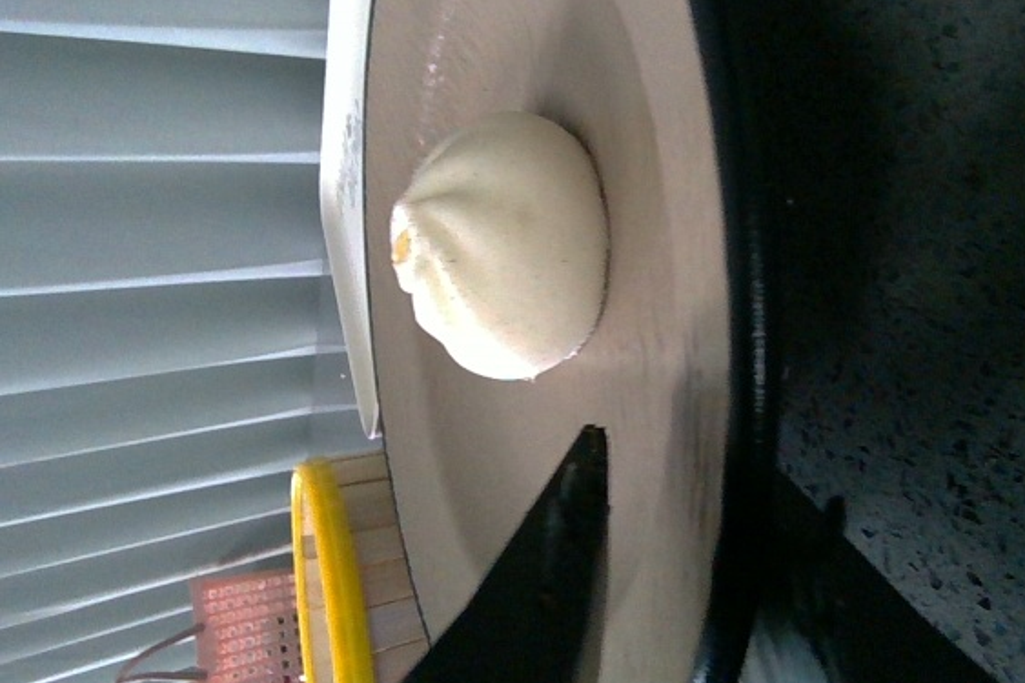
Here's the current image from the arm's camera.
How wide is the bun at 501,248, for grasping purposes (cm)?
4.3cm.
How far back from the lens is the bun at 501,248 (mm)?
137mm.
